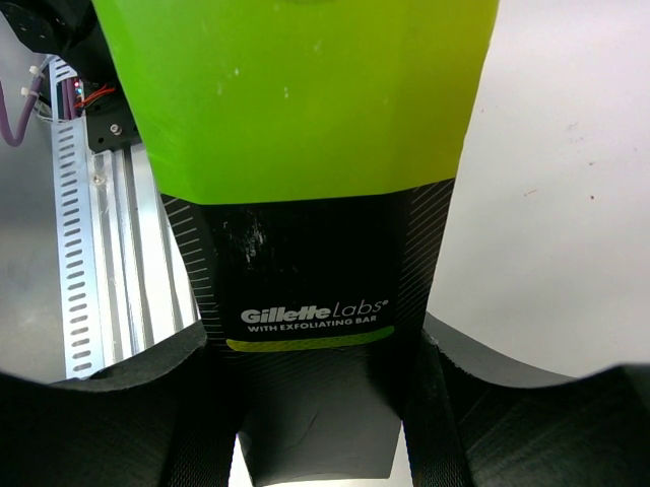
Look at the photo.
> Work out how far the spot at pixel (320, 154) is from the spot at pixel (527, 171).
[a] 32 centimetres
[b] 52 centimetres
[a] 32 centimetres
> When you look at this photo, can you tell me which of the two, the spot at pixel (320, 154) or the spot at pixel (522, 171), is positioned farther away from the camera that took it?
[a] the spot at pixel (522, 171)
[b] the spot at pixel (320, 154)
[a] the spot at pixel (522, 171)
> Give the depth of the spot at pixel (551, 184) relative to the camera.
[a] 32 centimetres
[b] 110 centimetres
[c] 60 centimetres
[a] 32 centimetres
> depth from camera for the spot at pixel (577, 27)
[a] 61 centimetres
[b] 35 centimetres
[b] 35 centimetres
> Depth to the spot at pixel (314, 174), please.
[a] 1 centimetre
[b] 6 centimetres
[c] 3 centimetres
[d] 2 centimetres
[b] 6 centimetres
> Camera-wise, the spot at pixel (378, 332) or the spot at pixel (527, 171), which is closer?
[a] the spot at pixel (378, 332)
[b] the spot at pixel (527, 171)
[a] the spot at pixel (378, 332)
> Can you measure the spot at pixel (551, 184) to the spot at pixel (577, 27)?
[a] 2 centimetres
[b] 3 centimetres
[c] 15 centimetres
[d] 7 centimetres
[c] 15 centimetres
